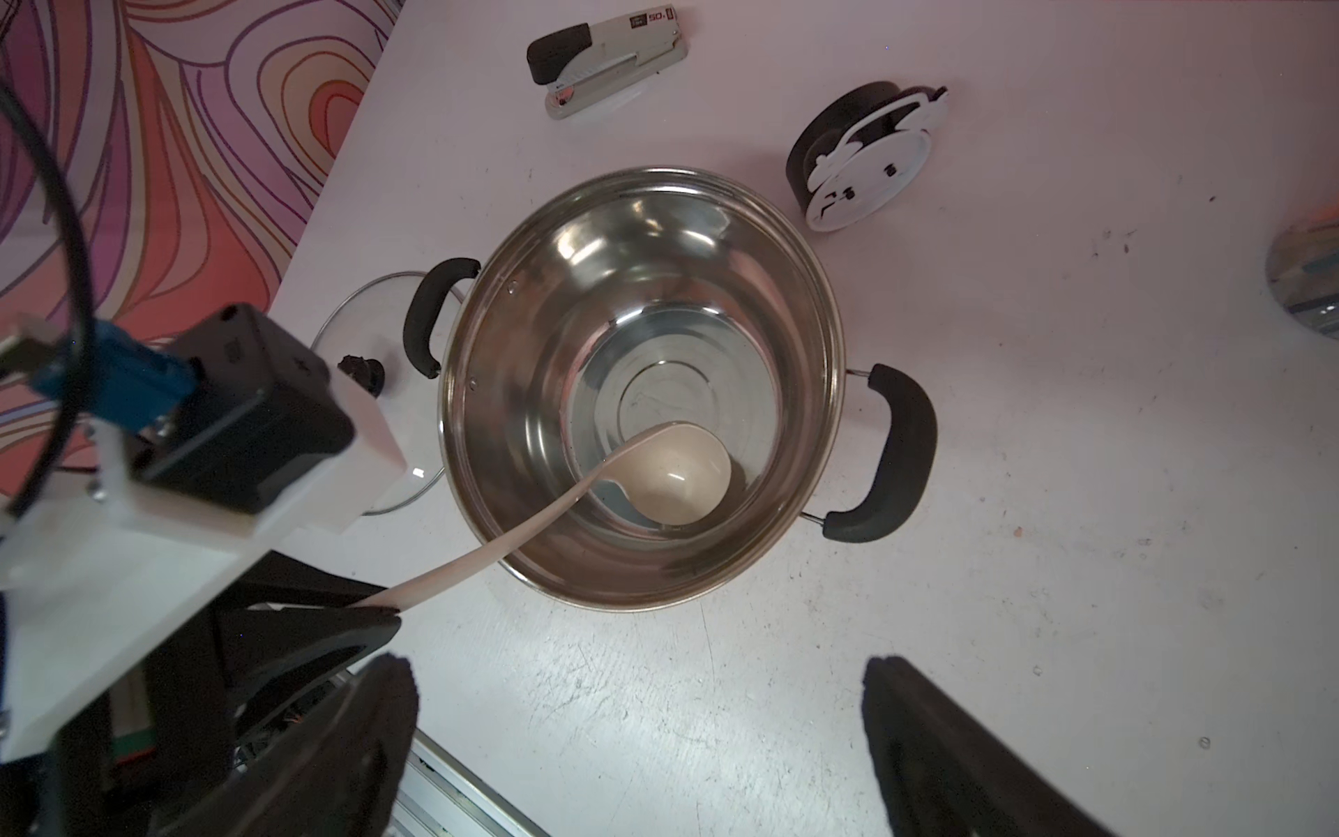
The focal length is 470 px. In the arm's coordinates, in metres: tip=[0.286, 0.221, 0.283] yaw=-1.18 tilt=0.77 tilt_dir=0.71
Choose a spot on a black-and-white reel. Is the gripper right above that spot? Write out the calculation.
Black-and-white reel: at (862, 149)
Spot straight below the gripper: (756, 589)
Offset right in the picture ≈ 0.087 m
Offset up in the picture ≈ 0.258 m
Picture right, in the arm's axes = (cos(yaw), sin(yaw)) = (cos(-1.18), sin(-1.18)) = (0.381, -0.925)
Picture up, in the arm's axes = (-sin(yaw), cos(yaw)) = (0.925, 0.381)
Move = offset right × picture right + offset up × picture up = 0.087 × (0.381, -0.925) + 0.258 × (0.925, 0.381) = (0.272, 0.018) m
Goal = tip + move = (0.286, 0.221) + (0.272, 0.018) = (0.558, 0.239) m
Distance to move = √(0.272² + 0.018²) = 0.273 m
Lined up (within 0.02 m)? 0.273 ≥ 0.02, so no
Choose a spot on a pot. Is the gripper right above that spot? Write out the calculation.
Pot: at (648, 309)
Spot straight below the gripper: (756, 589)
Offset right in the picture ≈ -0.081 m
Offset up in the picture ≈ 0.218 m
Picture right, in the arm's axes = (cos(yaw), sin(yaw)) = (cos(-1.18), sin(-1.18)) = (0.381, -0.925)
Picture up, in the arm's axes = (-sin(yaw), cos(yaw)) = (0.925, 0.381)
Move = offset right × picture right + offset up × picture up = -0.081 × (0.381, -0.925) + 0.218 × (0.925, 0.381) = (0.171, 0.158) m
Goal = tip + move = (0.286, 0.221) + (0.171, 0.158) = (0.457, 0.379) m
Distance to move = √(0.171² + 0.158²) = 0.233 m
Lined up (within 0.02 m)? 0.233 ≥ 0.02, so no
